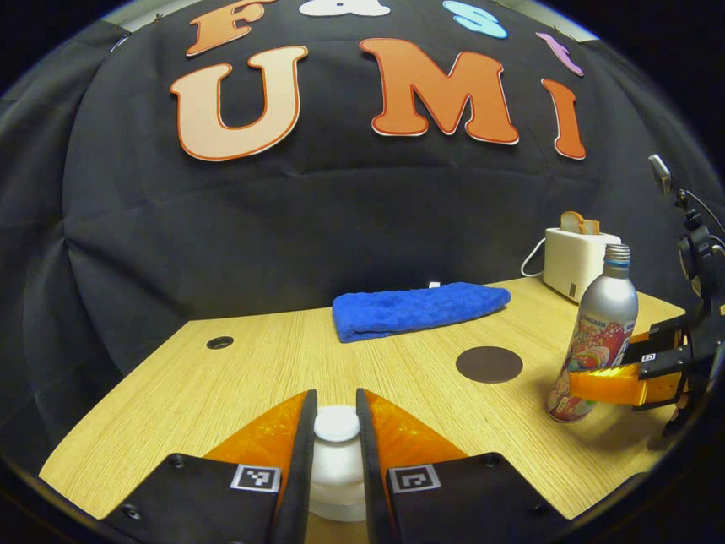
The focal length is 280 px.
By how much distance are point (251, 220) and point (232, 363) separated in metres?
0.319

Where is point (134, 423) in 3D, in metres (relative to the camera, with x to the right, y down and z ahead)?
(-0.276, 0.213, 0.191)

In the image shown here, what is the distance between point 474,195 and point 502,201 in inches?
3.16

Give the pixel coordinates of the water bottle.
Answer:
(596,340)

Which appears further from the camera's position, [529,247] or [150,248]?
[529,247]

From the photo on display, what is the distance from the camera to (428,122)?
1.539 ft

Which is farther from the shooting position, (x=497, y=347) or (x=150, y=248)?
(x=150, y=248)

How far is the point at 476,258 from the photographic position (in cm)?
61.0

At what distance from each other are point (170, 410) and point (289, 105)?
63.0 centimetres

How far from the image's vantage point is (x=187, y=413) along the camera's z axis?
0.237 metres

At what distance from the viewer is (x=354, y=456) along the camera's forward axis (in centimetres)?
9.1

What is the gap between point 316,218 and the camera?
1.744ft

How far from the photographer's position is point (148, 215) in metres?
0.447

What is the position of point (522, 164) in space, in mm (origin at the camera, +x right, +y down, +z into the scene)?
(392, -294, 522)

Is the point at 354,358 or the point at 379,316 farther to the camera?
the point at 379,316

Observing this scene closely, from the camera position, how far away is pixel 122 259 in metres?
0.444

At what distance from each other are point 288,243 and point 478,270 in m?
0.450

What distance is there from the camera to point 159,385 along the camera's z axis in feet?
0.949
